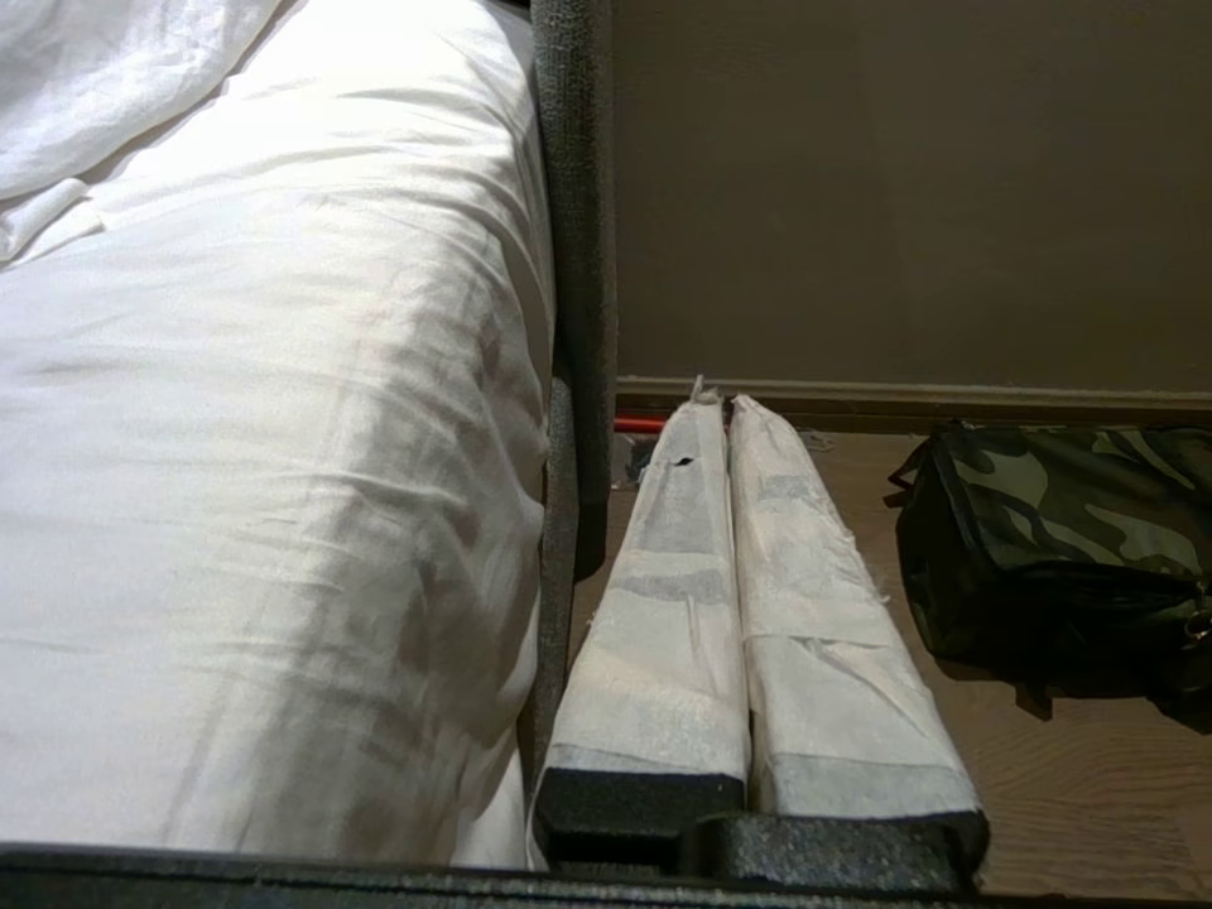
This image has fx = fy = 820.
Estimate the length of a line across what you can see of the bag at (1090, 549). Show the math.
True size: about 27.3 cm
Opposite edges: (1089, 692), (1092, 428)
Apparent size = sqrt((1092 - 1089)^2 + (692 - 428)^2) = 264 px
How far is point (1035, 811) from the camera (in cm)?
74.3
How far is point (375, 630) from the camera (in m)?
0.25
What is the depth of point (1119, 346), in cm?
99.6
